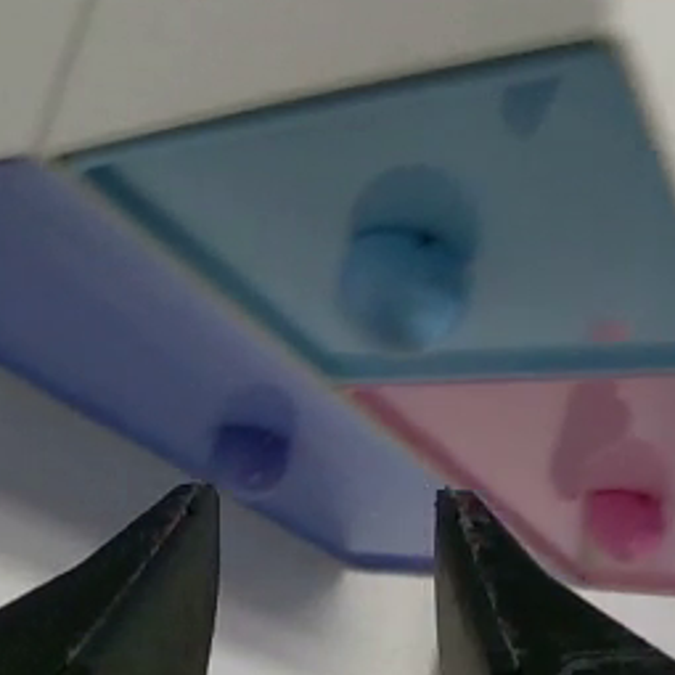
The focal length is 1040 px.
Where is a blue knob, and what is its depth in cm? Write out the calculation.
Pixel: (408, 276)
Edges: (343, 276), (467, 301)
Span in the image = √((467 − 343)² + (301 − 276)²) = 126 px
Physical span ≈ 1.8 cm
Depth = focal length × physical span ÷ span in the image = 1040 × 1.8 ÷ 126 = 14.9 cm
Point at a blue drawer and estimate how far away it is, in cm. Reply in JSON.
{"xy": [461, 223], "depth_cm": 14.2}
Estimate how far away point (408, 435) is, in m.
0.222
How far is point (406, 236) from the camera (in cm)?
14.6
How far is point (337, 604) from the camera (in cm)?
35.7
